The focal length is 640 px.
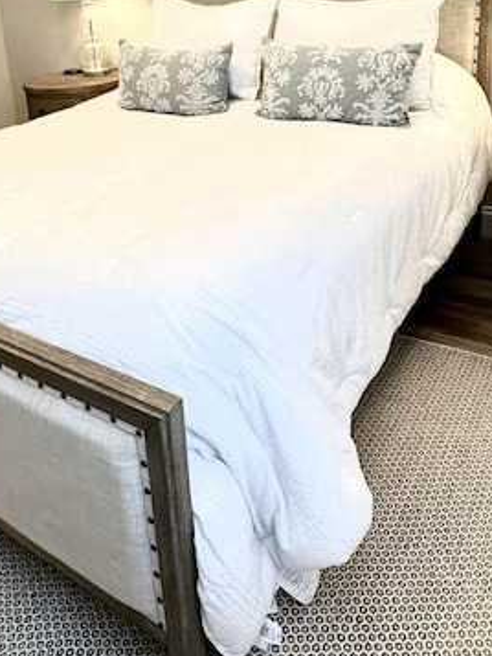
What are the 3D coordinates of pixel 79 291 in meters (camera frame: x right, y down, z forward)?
(-0.32, -0.08, 1.23)

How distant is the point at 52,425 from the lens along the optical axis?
117cm

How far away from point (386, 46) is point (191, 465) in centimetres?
167

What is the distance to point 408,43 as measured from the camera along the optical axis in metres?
2.18

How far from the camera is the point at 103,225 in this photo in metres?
1.43

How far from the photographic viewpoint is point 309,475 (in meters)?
1.28

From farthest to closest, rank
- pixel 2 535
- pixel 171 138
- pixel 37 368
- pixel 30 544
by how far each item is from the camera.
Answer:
1. pixel 171 138
2. pixel 2 535
3. pixel 30 544
4. pixel 37 368

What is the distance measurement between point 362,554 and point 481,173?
1441 mm

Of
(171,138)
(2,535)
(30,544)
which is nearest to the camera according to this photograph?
(30,544)

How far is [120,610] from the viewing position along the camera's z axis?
1.36m

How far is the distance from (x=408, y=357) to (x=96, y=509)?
1308 millimetres

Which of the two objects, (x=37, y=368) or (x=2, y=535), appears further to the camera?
(x=2, y=535)

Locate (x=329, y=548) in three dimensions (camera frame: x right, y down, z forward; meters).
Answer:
(0.15, 0.37, 1.35)

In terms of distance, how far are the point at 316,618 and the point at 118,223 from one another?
915mm

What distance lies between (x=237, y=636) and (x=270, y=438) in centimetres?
33

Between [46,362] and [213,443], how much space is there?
1.05 feet

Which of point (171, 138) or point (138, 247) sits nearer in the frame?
point (138, 247)

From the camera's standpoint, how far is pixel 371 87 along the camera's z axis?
82.4 inches

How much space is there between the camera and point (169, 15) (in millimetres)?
2711

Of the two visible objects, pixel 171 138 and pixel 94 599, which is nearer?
pixel 94 599

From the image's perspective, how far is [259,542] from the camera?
133 centimetres

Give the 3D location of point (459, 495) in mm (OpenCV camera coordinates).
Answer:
(514, 365, 1775)

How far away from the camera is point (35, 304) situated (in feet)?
4.08
